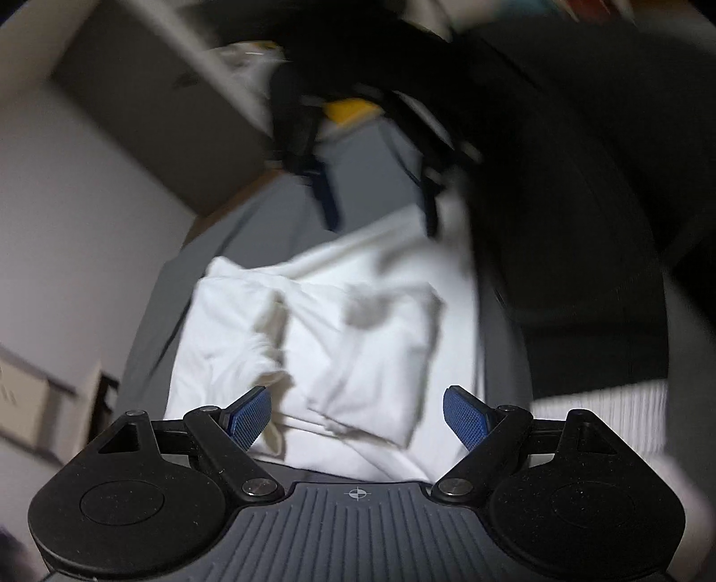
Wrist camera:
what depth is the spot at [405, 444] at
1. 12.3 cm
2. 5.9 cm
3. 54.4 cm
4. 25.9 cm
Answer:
4
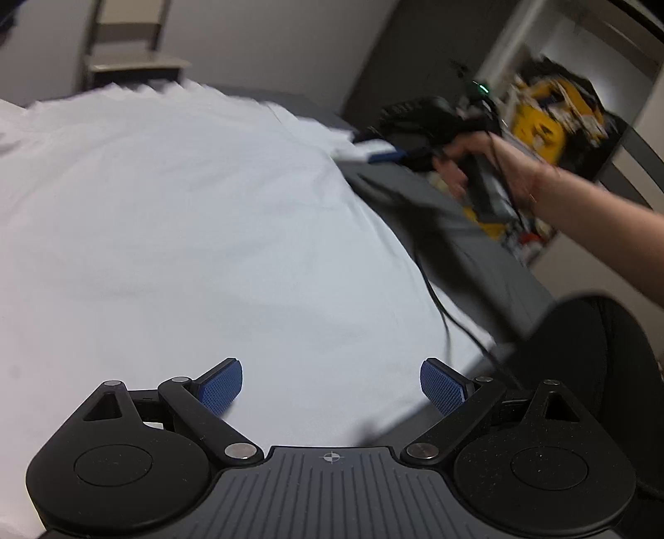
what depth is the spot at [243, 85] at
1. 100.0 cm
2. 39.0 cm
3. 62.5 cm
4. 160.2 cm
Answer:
4
